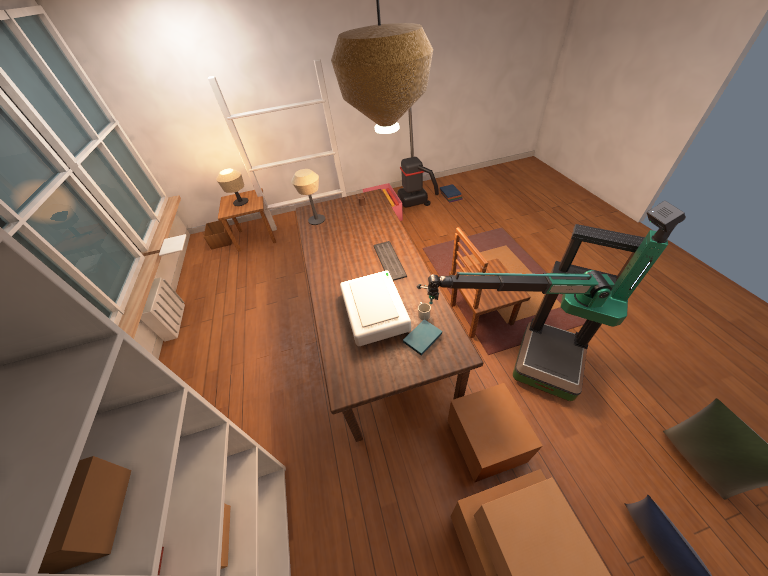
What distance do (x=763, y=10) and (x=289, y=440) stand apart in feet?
16.907

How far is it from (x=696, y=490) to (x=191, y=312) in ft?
15.186

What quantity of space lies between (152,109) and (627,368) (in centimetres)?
553.0

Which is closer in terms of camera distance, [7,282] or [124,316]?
[7,282]

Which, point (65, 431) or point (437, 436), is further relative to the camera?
point (437, 436)

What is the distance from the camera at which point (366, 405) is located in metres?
2.607

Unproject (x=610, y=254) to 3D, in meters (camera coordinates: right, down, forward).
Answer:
(2.635, -0.390, 3.589)

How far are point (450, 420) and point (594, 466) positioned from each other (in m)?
1.018

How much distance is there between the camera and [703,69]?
9.645ft

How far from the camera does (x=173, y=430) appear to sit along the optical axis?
1.198 meters

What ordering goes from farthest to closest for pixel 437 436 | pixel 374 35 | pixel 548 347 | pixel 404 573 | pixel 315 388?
pixel 315 388, pixel 548 347, pixel 437 436, pixel 404 573, pixel 374 35

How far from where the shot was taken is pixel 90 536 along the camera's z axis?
90.3 cm

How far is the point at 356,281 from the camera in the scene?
235.0cm

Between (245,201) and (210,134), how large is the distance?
88.7 centimetres

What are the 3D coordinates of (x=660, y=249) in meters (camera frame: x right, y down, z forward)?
(1.483, -0.206, 1.654)

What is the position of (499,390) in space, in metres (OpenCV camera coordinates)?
(0.828, 0.735, 2.212)

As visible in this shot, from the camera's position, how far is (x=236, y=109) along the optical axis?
375.2cm

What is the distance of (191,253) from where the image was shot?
4.300 meters

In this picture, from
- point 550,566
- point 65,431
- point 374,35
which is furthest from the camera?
point 374,35

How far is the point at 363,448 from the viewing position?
237.7cm

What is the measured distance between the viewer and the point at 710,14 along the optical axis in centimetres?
279.4

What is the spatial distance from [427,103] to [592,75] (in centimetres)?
212.9

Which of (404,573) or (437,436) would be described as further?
(437,436)
